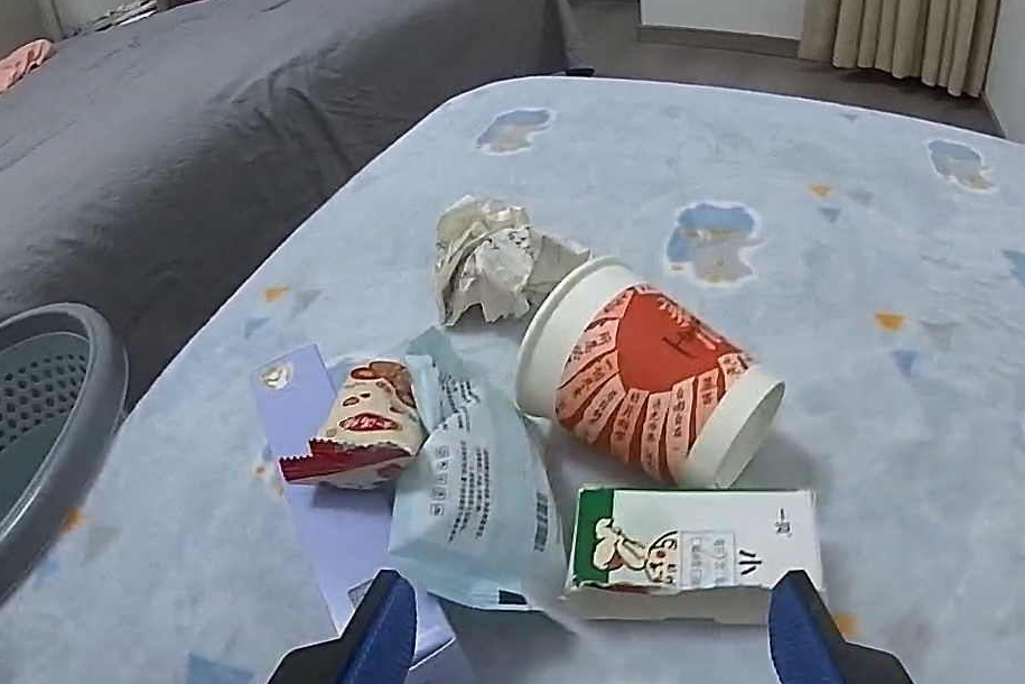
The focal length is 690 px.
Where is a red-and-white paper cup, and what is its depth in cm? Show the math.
Pixel: (616, 359)
Opposite edges: (608, 452), (684, 307)
Span in the image = √((684 - 608)² + (452 - 307)²) = 164 px
True span ≈ 5.8 cm
Distance = focal length · true span / span in the image = 690 · 5.8 / 164 = 24.4 cm
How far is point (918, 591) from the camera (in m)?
0.226
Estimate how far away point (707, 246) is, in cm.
37.4
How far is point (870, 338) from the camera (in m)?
0.317
